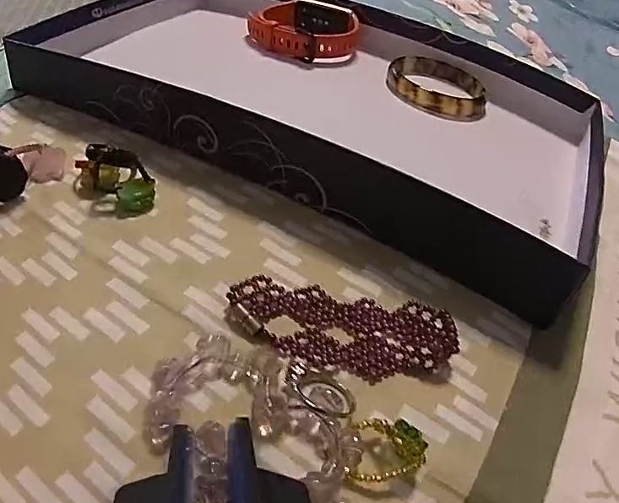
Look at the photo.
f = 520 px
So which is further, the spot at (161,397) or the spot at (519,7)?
The spot at (519,7).
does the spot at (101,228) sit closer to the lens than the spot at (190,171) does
yes
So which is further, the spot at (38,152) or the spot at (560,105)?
My answer is the spot at (560,105).
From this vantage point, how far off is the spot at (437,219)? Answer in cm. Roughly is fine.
I'd estimate 17cm.
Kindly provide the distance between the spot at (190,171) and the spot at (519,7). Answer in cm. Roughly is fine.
Best guess: 86cm.
